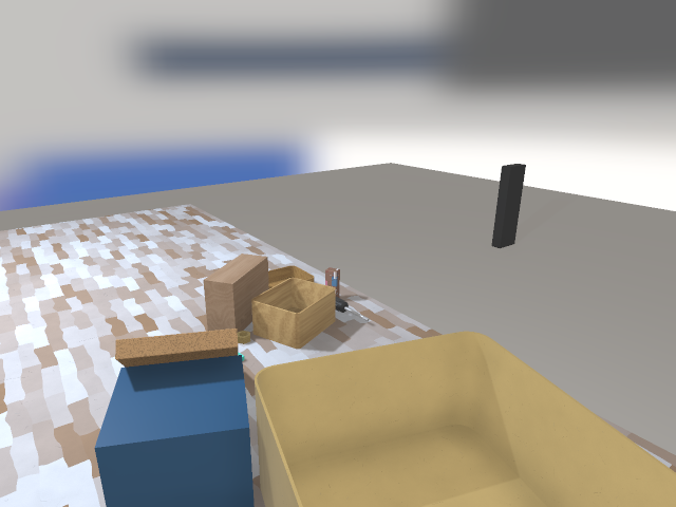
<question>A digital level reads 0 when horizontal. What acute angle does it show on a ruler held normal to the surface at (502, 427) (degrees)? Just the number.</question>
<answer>0</answer>
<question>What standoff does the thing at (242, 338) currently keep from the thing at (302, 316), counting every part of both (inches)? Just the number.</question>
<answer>0.4</answer>
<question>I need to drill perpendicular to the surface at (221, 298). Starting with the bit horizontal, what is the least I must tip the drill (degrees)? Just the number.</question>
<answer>0</answer>
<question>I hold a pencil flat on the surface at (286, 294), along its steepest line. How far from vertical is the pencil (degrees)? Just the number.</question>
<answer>0</answer>
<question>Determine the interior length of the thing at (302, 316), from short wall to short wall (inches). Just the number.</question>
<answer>3.9</answer>
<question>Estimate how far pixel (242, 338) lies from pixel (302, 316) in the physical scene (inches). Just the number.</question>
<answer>3.7</answer>
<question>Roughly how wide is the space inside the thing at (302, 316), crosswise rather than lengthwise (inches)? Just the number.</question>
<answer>3.1</answer>
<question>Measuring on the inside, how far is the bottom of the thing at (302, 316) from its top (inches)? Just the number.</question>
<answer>2.0</answer>
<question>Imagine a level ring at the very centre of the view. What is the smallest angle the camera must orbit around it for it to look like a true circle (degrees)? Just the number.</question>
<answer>71</answer>
